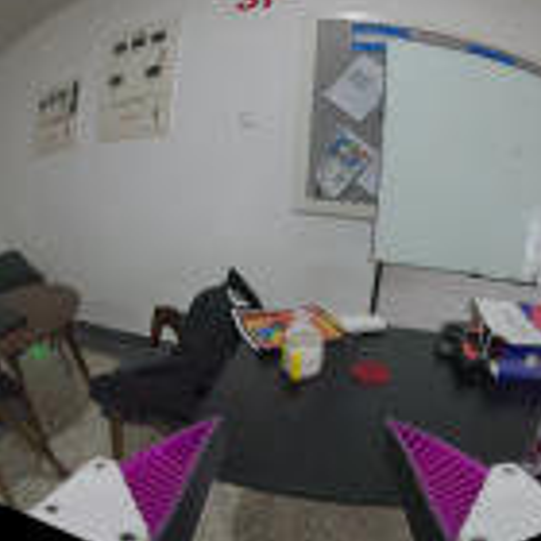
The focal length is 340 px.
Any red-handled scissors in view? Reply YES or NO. NO.
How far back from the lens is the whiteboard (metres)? Close to 1.00 meters.
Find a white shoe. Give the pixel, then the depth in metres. I don't see the white shoe anywhere in the frame.
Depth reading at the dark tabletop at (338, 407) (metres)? Approximately 0.61 meters.
